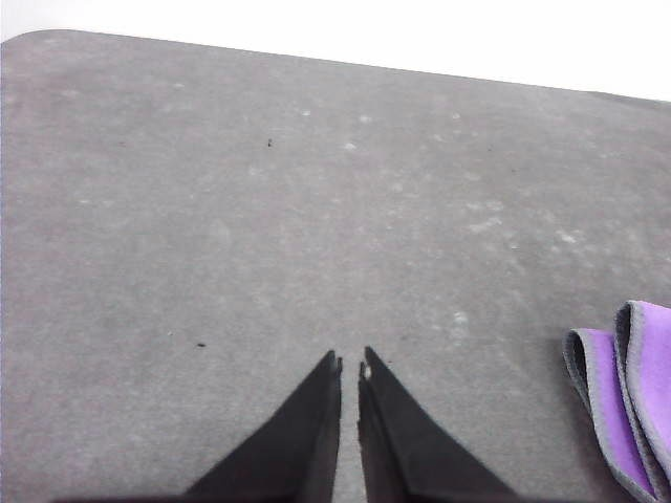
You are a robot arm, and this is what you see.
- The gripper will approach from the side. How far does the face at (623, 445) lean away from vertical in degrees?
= 83
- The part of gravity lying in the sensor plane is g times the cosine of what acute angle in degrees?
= 37
